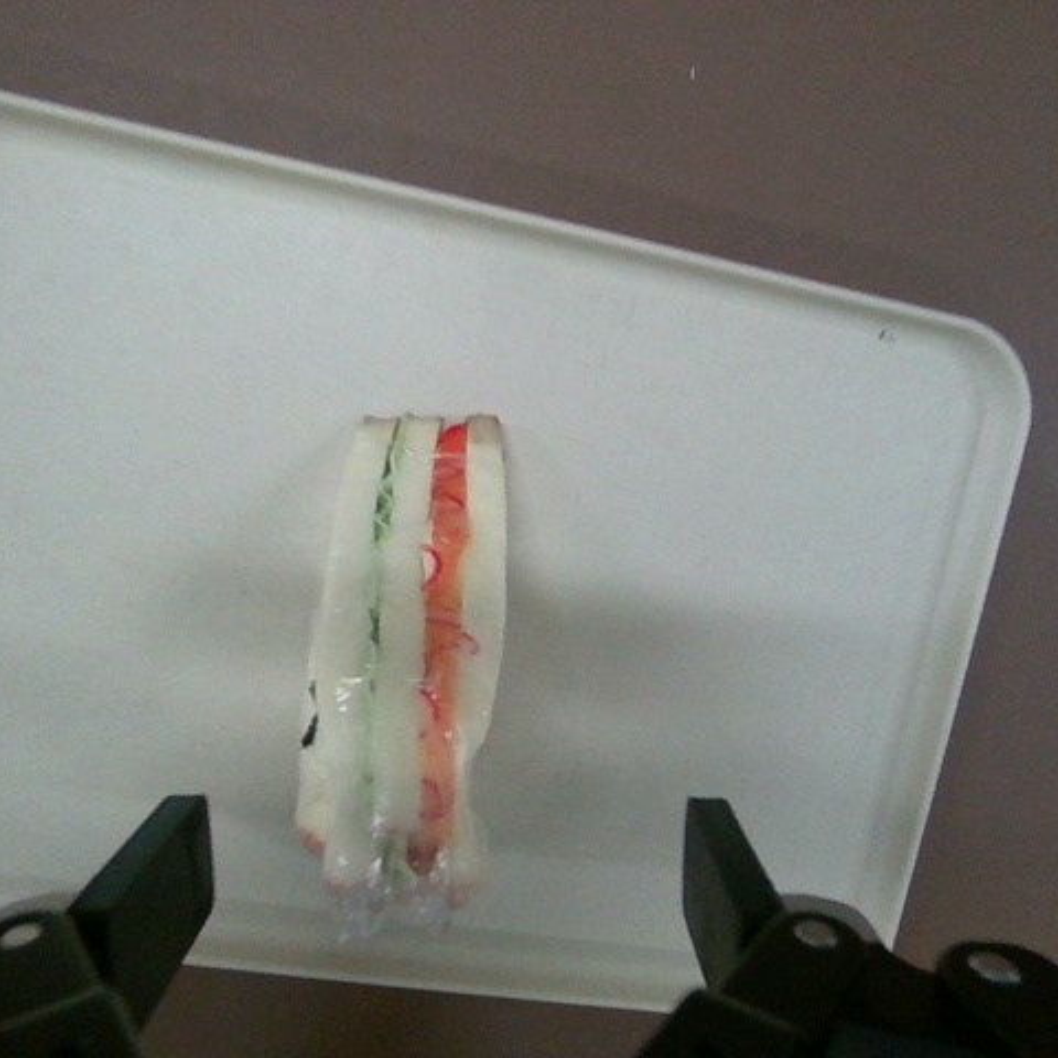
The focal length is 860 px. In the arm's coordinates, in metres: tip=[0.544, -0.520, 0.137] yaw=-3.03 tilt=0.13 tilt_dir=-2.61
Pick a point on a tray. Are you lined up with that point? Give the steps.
Tray: pixel (73, 439)
Going straight down, the gripper lands at: (442, 715)
Error right in the picture ≈ -0.113 m
Error up in the picture ≈ 0.073 m
Picture right, in the arm's axes = (cos(yaw), sin(yaw)) = (cos(-3.03), sin(-3.03)) = (-0.994, -0.111)
Picture up, in the arm's axes = (-sin(yaw), cos(yaw)) = (0.111, -0.994)
Move = error right × picture right + error up × picture up = -0.113 × (-0.994, -0.111) + 0.073 × (0.111, -0.994) = (0.120, -0.060) m
Goal = tip + move = (0.544, -0.520) + (0.120, -0.060) = (0.664, -0.580) m
Distance to move = √(0.120² + (-0.060)²) = 0.134 m
Lined up (within 0.02 m)? 0.134 ≥ 0.02, so no
